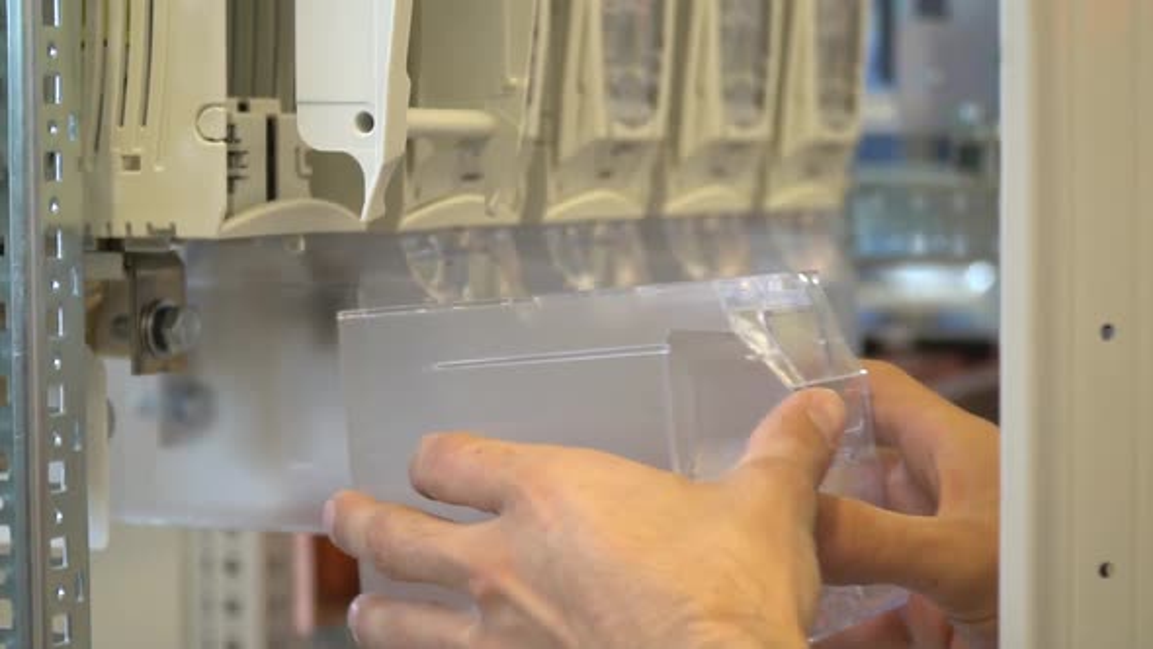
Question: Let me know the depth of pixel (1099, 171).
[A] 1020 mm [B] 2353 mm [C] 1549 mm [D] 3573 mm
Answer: [A] 1020 mm

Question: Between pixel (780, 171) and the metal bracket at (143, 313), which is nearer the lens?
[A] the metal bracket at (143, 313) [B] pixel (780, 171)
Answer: [A] the metal bracket at (143, 313)

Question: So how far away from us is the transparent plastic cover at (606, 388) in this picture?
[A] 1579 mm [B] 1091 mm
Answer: [B] 1091 mm

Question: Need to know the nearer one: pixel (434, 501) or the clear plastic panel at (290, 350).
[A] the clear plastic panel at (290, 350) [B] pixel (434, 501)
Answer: [B] pixel (434, 501)

